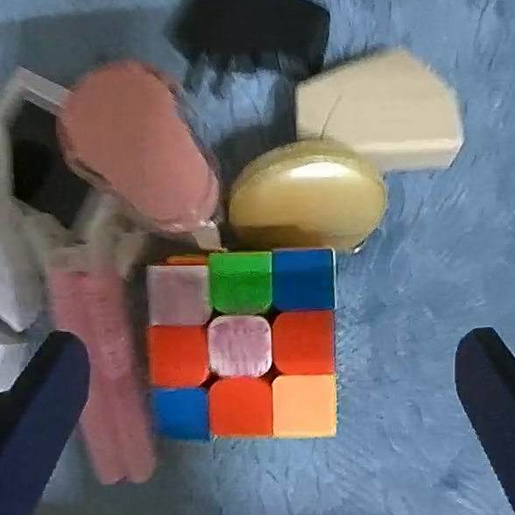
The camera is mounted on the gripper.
Question: Plotting raw top-origin pixel (x, y) centers on a standard y-up chart, which point sits nearer the chart's bottom, the pink bar at x=103, y=361 or the black adapter at x=252, y=19?
Answer: the black adapter

Question: In image pixels, stepping by dx = x of the colour cube at x=243, y=343 minus x of the pink bar at x=103, y=361 moves you which way, right or left?
Answer: right

Question: Looking from the camera, where would a wedge on the pink bar at x=103, y=361 stop it from drifting sideways into the black adapter at x=252, y=19, left or right?
Answer: right

Question: Panning which way, left or right, would bring the beige box at x=380, y=111 through the centre of the view before it exits?
Answer: right

